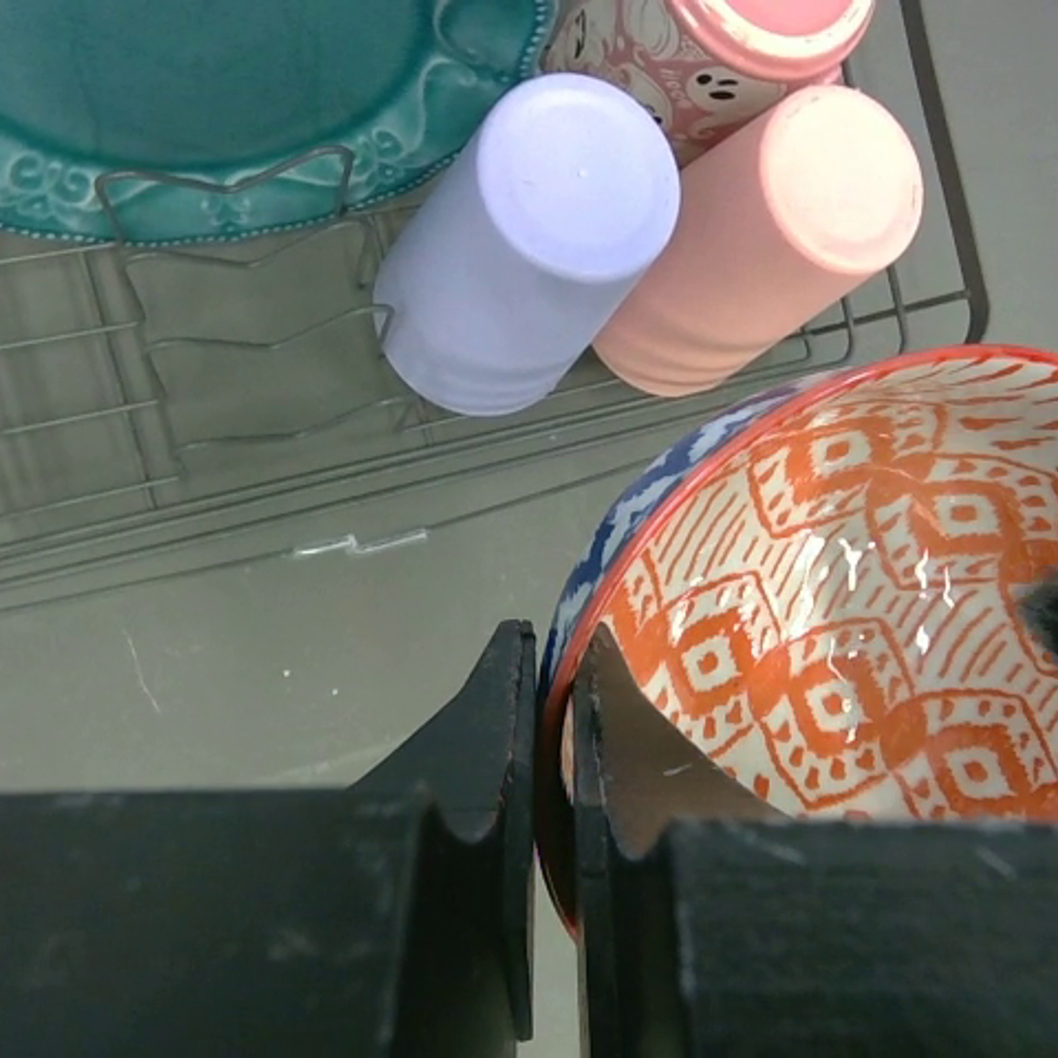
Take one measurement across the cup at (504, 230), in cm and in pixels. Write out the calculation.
Actual size ≈ 6.4 cm
Endpoints: (439, 181), (611, 311)
Size in pixels = √((611 − 439)² + (311 − 181)²) = 216 px
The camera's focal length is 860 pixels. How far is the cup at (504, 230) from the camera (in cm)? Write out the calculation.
Distance = focal length × actual size / size in pixels = 860 × 6.4 / 216 = 25.5 cm
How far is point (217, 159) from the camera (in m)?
0.308
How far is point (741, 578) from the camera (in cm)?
16.7
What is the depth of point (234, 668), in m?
0.351
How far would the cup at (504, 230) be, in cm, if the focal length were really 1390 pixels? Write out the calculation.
Distance = focal length × actual size / size in pixels = 1390 × 6.4 / 216 = 41.2 cm
